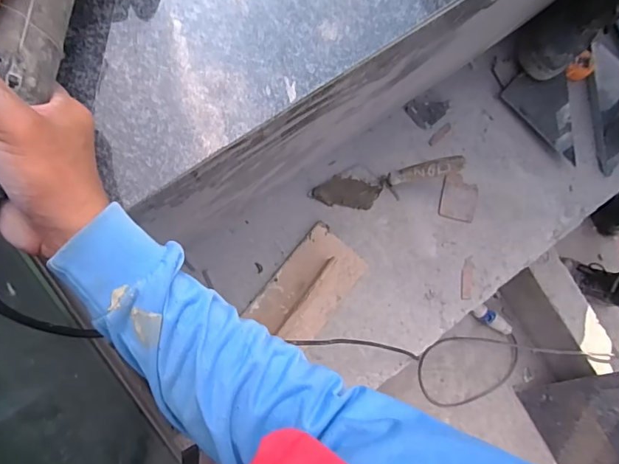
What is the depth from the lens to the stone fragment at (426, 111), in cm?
86.0
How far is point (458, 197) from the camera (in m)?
0.87
